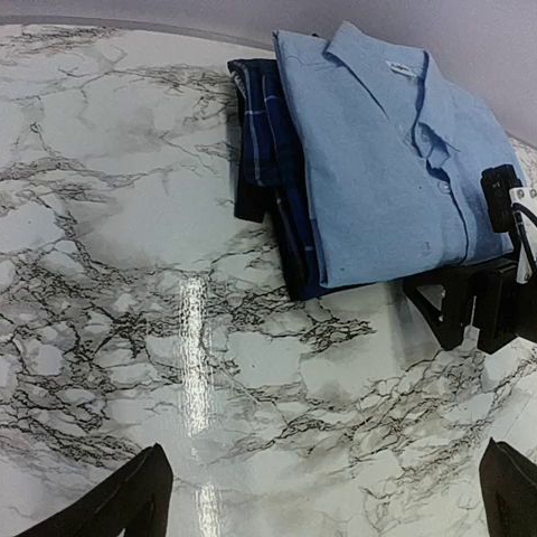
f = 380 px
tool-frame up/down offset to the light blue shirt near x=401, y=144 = up: 64 mm
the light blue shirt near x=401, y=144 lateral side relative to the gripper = right
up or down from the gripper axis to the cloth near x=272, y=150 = up
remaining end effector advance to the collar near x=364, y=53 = 292 mm
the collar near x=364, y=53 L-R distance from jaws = right: 36 mm
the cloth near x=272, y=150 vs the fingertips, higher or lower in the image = higher
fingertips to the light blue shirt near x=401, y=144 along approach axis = 237 mm
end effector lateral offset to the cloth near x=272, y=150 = left: 41 mm
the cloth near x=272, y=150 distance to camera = 283 mm
